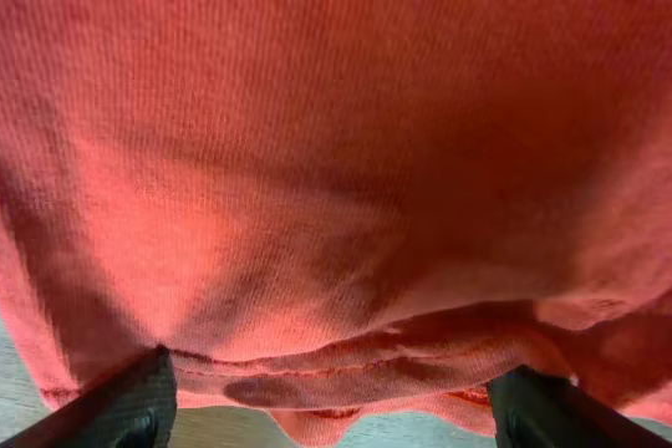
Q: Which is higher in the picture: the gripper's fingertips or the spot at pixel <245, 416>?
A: The gripper's fingertips.
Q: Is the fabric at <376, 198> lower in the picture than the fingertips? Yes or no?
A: No.
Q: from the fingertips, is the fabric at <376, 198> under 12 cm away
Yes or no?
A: Yes.
